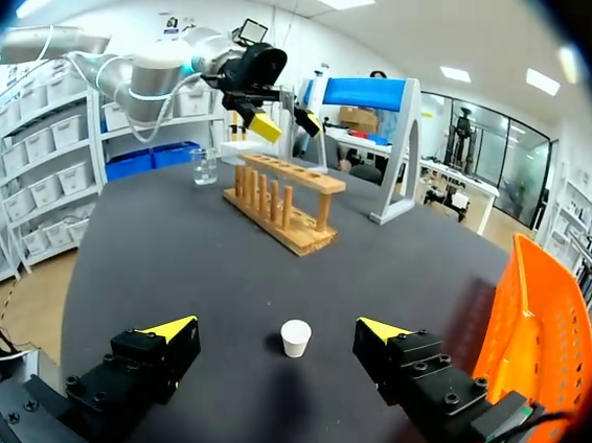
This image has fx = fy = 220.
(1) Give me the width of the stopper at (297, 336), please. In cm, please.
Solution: Roughly 2 cm.
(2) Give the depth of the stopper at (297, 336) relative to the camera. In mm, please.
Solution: Roughly 145 mm.
